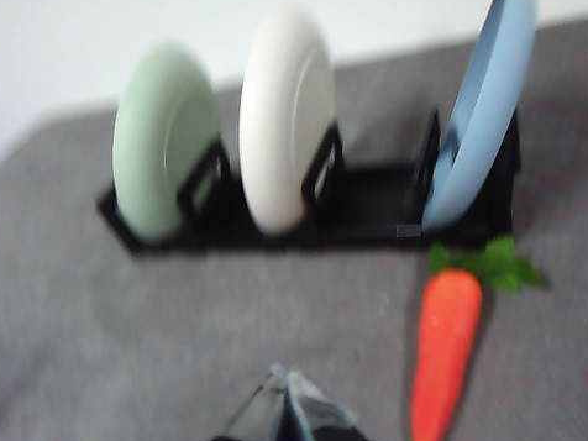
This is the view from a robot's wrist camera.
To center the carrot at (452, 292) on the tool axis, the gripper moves 0.120 meters to the right and 0.083 meters down.
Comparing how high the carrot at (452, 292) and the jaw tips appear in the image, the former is higher.
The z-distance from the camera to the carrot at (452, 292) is 0.402 meters.
